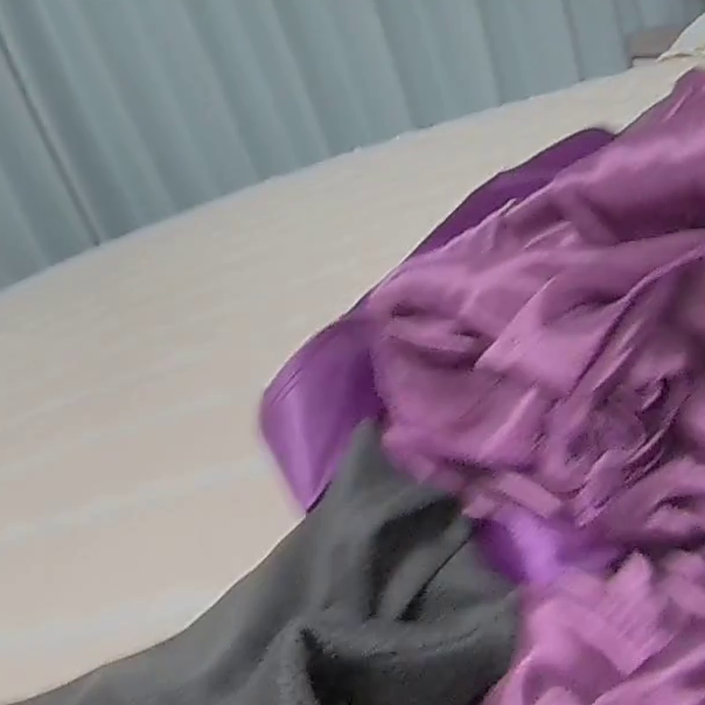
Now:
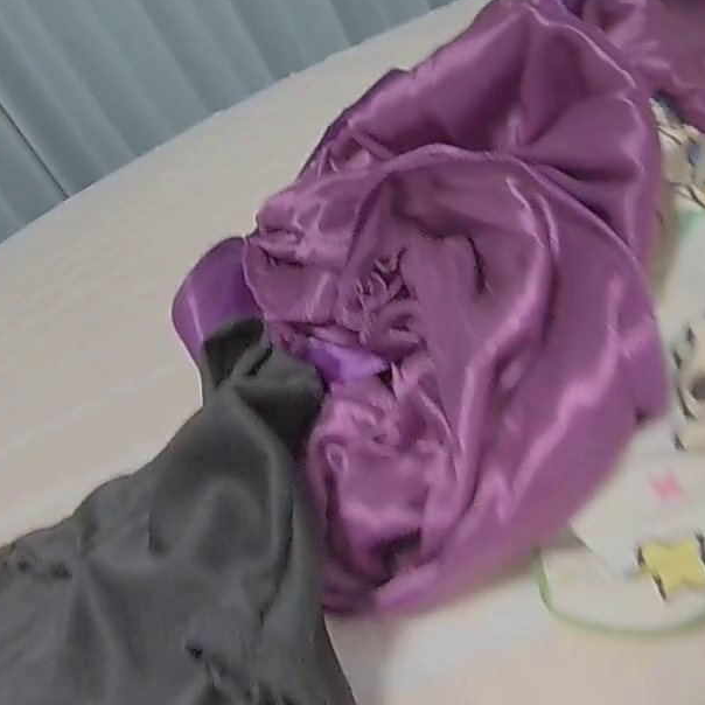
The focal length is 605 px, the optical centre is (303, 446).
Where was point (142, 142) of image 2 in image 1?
[190, 198]
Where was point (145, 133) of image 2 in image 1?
[192, 190]
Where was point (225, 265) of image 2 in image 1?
[341, 354]
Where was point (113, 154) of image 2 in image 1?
[155, 207]
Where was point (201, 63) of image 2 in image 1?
[258, 127]
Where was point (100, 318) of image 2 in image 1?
[129, 386]
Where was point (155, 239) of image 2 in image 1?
[202, 303]
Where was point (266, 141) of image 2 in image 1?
[334, 213]
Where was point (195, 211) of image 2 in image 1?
[251, 277]
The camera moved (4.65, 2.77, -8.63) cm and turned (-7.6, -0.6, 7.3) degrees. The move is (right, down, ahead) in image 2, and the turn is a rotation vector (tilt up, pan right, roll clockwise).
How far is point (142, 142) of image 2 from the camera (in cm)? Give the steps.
In image 1: (190, 198)
Lens distortion: too large to triangulate
Depth by eye ~ 133.6 cm
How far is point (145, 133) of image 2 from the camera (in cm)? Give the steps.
In image 1: (192, 190)
Lens distortion: too large to triangulate
Depth by eye ~ 131.9 cm
